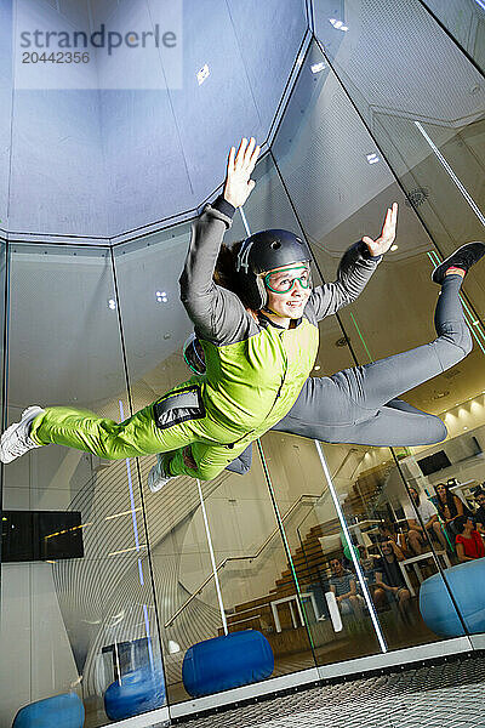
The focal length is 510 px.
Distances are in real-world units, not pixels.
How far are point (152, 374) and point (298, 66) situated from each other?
9.80ft

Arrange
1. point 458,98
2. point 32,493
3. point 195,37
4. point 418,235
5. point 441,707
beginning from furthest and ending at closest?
point 195,37, point 32,493, point 418,235, point 458,98, point 441,707

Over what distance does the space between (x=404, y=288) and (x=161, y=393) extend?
243cm

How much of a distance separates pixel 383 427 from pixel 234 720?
1919 mm

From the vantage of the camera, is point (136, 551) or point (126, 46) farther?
point (126, 46)

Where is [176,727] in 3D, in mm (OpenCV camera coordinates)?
(-419, 2302, 3211)

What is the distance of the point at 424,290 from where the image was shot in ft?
10.9

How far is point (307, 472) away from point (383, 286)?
1.59 meters

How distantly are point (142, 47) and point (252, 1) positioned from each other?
1.33 meters

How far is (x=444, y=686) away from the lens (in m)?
2.21

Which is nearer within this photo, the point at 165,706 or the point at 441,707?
the point at 441,707

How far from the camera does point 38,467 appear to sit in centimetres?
414

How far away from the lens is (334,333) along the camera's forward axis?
4.03 metres

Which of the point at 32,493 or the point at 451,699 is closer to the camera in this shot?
the point at 451,699

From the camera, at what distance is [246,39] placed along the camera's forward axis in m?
4.68

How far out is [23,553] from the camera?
3814 millimetres

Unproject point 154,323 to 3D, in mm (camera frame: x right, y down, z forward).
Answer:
(-863, -399, 4973)

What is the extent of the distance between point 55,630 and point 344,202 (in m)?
3.89

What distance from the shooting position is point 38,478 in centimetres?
410

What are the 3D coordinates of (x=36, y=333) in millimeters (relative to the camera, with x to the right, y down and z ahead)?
(-1897, -285, 4676)

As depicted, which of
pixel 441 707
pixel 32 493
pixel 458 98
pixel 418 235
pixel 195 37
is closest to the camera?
pixel 441 707

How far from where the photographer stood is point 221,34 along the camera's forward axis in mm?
4852

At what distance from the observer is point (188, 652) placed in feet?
12.5
